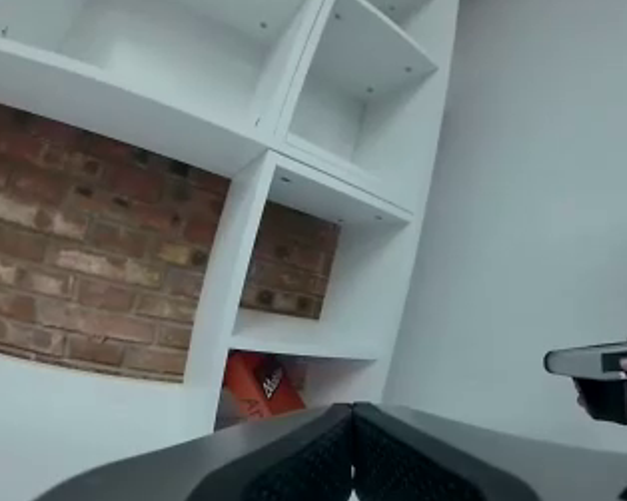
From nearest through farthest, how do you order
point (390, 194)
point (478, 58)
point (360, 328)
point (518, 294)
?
1. point (390, 194)
2. point (360, 328)
3. point (518, 294)
4. point (478, 58)

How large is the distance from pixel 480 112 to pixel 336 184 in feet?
2.404

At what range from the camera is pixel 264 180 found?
15.02 inches

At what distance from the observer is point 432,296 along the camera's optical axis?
84.0cm

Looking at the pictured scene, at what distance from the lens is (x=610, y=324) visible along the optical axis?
0.447 meters

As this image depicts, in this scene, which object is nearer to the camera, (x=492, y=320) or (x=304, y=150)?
(x=304, y=150)

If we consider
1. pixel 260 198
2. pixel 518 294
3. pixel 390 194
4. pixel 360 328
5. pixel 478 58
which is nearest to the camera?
pixel 260 198

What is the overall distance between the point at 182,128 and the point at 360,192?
10.51 inches

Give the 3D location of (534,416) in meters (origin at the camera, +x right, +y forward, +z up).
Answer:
(0.496, 0.524, -0.380)

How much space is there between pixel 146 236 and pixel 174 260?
0.075m

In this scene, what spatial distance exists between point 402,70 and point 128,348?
820 mm

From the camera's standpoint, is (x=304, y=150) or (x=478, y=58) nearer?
(x=304, y=150)

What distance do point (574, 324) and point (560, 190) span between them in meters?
0.330

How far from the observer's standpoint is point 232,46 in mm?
566

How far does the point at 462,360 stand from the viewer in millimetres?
710

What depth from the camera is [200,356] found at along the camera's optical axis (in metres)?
0.441

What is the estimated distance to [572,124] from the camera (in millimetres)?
590

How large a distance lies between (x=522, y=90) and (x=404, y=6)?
0.426 metres

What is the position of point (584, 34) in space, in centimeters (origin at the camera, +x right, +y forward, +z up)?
(76.7, 57.2, 65.4)

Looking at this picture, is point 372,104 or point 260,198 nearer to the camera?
point 260,198

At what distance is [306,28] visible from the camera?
0.393 meters

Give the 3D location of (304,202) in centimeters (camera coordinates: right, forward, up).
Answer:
(-1.7, 56.2, 9.0)

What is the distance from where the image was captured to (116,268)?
0.563 meters
